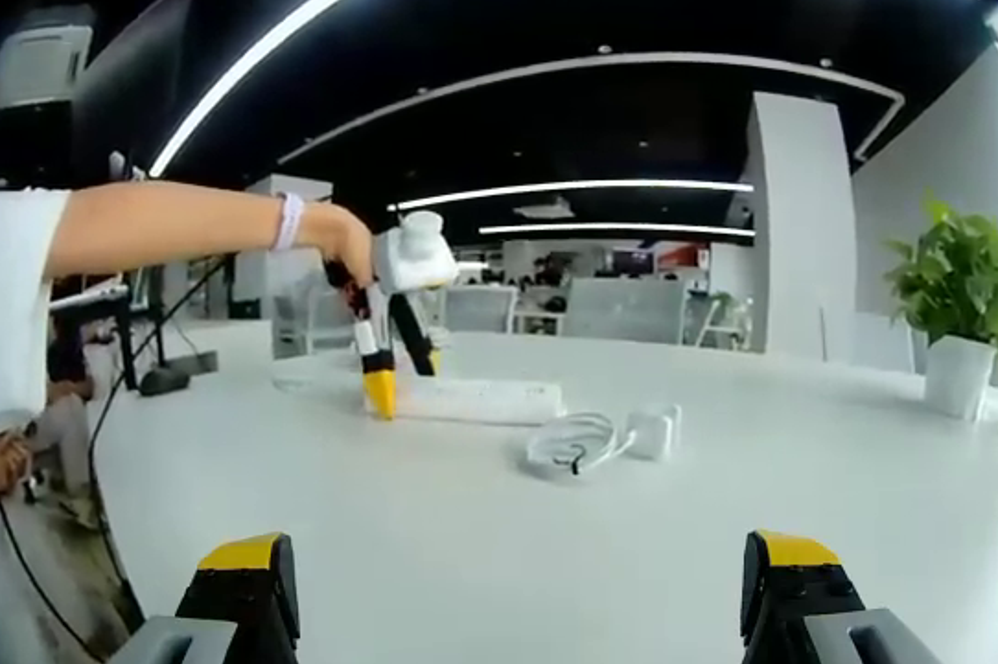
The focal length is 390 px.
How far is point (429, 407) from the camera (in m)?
0.370
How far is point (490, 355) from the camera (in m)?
0.786
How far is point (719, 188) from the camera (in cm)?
359.6
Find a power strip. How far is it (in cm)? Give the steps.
Position in the image: (498, 401)
Endpoints: (396, 398), (562, 404)
Span in pixels = √((562 - 396)² + (404 - 398)²) = 166 px
Real span ≈ 16.3 cm
Depth = focal length × real span / span in pixels = 390 × 16.3 / 166 = 38.3 cm
